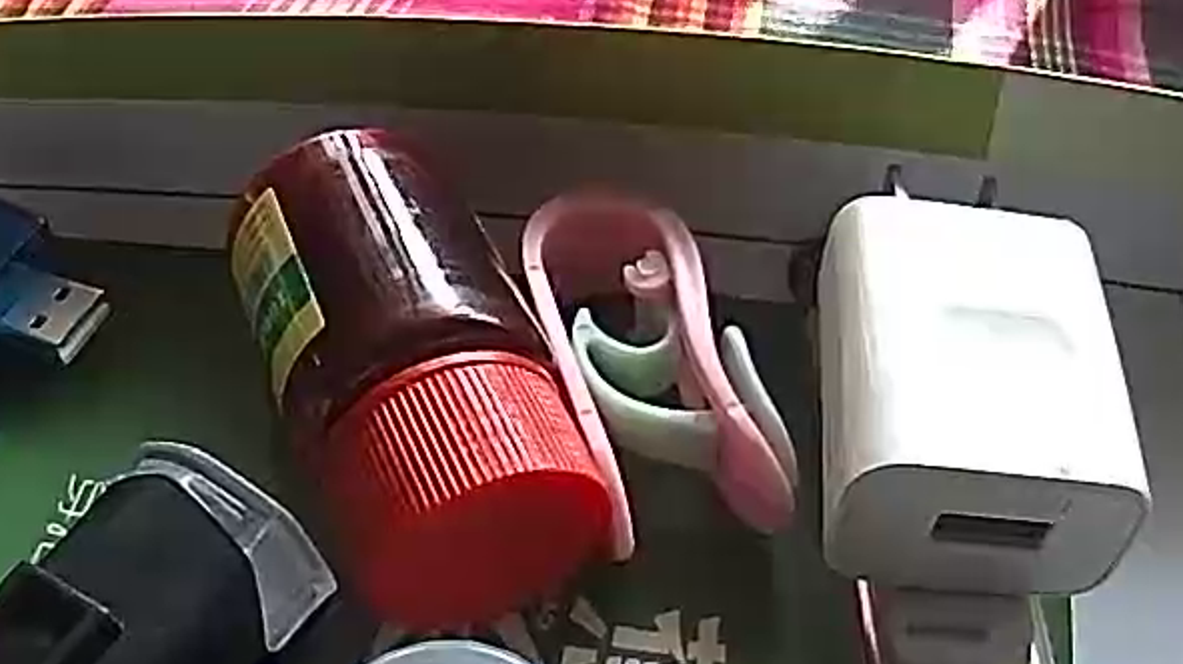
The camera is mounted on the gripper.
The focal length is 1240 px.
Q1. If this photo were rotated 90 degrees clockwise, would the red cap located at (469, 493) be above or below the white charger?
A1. Above

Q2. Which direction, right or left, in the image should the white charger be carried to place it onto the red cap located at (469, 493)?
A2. Left

